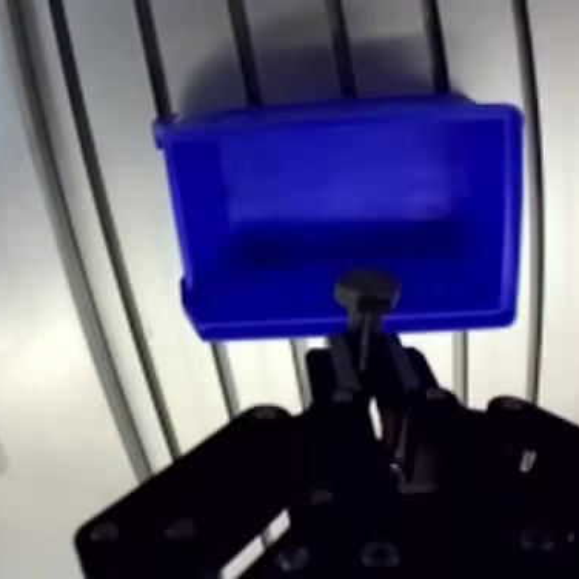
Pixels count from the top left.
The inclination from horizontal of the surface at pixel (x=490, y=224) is 90°.
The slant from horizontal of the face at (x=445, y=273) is 84°.
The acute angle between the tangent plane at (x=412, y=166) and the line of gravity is 88°.
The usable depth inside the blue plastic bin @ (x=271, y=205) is 7 cm.
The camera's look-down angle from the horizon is 66°.
